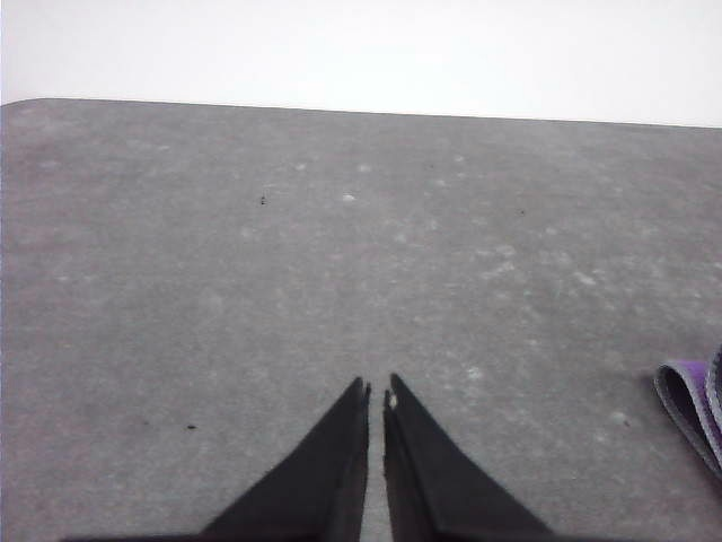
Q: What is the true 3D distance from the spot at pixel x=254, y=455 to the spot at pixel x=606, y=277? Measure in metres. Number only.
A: 0.289
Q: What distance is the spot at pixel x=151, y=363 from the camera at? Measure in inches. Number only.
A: 11.2
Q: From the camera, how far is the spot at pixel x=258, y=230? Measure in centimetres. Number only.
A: 41.6
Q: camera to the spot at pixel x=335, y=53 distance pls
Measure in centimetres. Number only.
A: 66.7
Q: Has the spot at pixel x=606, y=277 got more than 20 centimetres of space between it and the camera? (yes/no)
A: Yes
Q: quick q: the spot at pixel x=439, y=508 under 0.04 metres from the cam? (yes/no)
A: No
